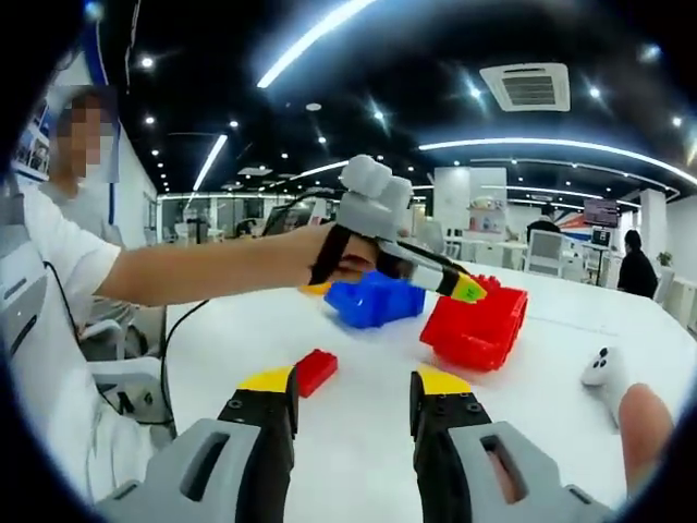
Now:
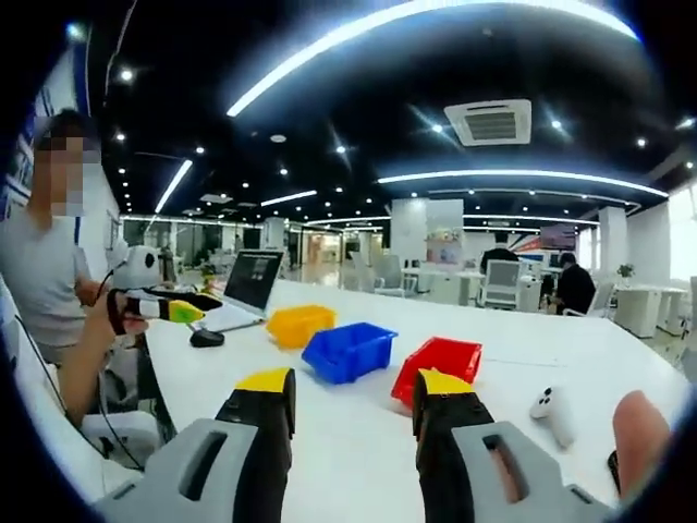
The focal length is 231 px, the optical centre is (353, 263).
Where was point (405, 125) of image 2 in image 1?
[442, 89]
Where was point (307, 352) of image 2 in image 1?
[330, 292]
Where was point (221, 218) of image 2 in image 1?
[262, 191]
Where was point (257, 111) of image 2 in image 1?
[289, 80]
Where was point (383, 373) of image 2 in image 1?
[414, 321]
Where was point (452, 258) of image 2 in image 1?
[495, 228]
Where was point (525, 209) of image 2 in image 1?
[568, 184]
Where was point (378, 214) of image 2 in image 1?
[421, 183]
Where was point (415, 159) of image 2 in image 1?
[455, 125]
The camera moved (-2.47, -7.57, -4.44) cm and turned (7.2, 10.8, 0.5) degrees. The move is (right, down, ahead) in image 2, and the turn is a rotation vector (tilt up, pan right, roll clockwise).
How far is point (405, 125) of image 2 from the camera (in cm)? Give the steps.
Match in image 1: (442, 89)
Lens distortion: too large to triangulate
Depth by eye ≈ 249.3 cm
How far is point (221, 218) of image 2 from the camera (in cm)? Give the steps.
Match in image 1: (262, 191)
Lens distortion: too large to triangulate
Depth by eye ≈ 508.4 cm
